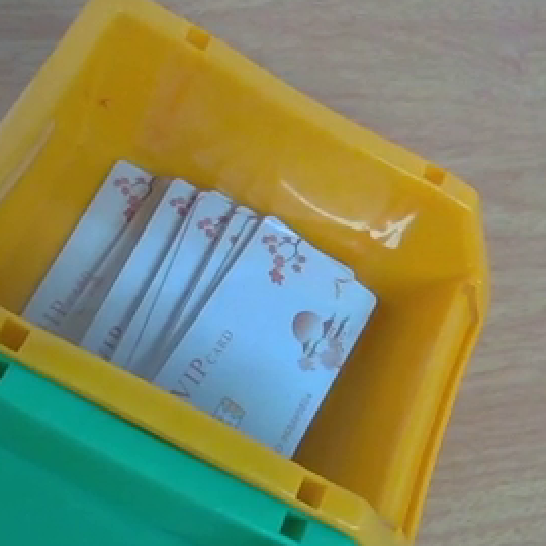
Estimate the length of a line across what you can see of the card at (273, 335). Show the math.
Physical span ≈ 5.4 cm
Edge pixels: (208, 297), (337, 373)
Apparent span = √((337 − 208)² + (373 − 297)²) = 150 px
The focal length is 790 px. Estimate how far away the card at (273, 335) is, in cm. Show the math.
Distance from the camera = focal length × physical span ÷ apparent span = 790 × 5.4 ÷ 150 = 28.4 cm
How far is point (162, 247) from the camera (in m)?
0.287
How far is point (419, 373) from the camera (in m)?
0.275
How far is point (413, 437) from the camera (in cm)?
26.3
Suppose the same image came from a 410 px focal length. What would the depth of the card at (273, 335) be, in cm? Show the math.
Distance from the camera = focal length × physical span ÷ apparent span = 410 × 5.4 ÷ 150 = 14.8 cm
